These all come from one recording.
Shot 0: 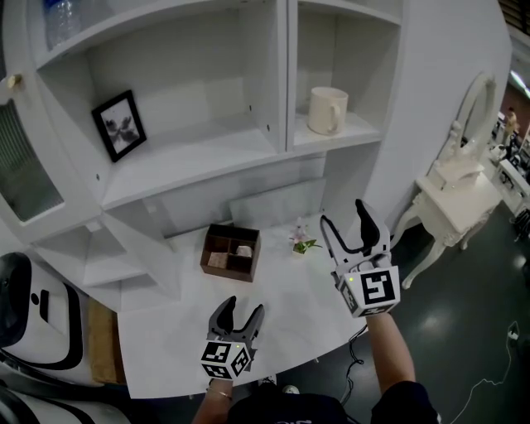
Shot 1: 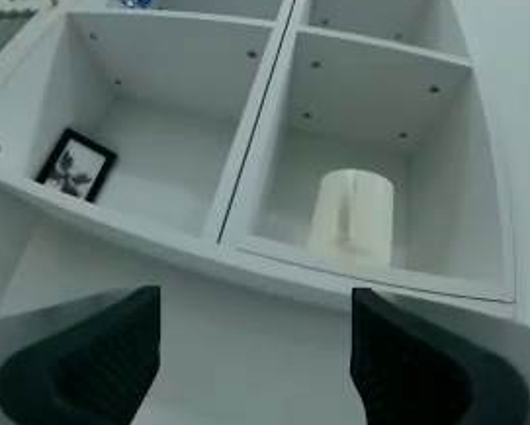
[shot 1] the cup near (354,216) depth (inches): 10.7
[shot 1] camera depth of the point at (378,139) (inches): 21.1
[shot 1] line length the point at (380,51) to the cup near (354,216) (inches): 9.7
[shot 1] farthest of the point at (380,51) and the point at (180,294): point at (180,294)
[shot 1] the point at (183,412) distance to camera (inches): 17.3
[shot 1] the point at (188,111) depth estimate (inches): 23.2
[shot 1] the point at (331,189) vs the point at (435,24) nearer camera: point at (331,189)
